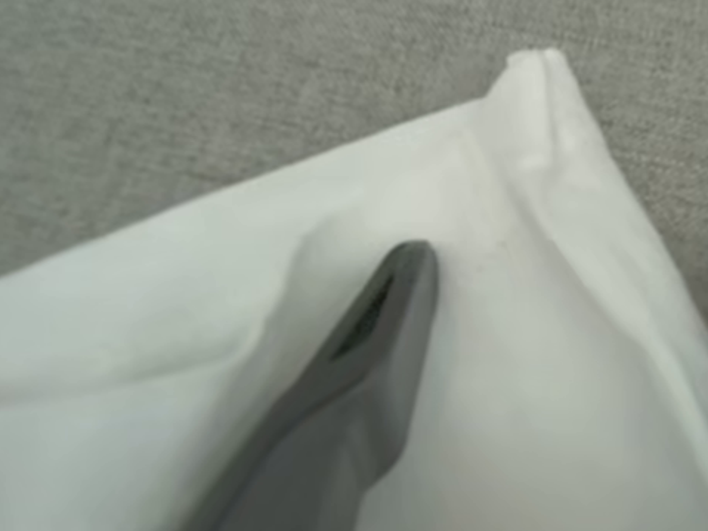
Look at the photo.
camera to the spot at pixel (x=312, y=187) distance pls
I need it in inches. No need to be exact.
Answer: It's about 4 inches away.
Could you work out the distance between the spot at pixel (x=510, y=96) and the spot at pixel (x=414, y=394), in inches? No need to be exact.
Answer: About 2 inches apart.
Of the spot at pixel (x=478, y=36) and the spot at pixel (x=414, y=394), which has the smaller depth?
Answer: The spot at pixel (x=414, y=394) is nearer the lens.
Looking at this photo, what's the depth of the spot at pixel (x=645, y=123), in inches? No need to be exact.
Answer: Looks like 4 inches.
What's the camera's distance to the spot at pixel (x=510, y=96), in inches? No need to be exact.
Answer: That's 4 inches.
